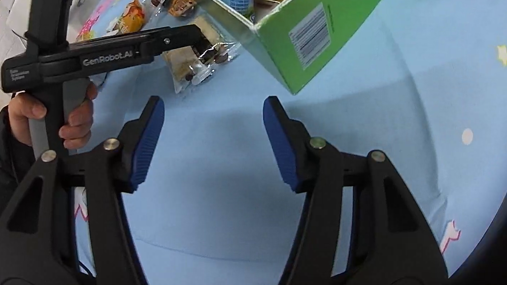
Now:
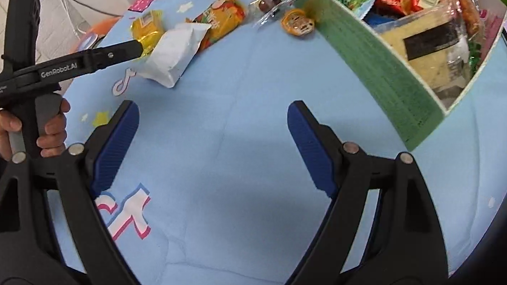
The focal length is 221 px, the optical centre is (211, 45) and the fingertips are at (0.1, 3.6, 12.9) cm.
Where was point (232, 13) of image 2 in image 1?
[134, 15]
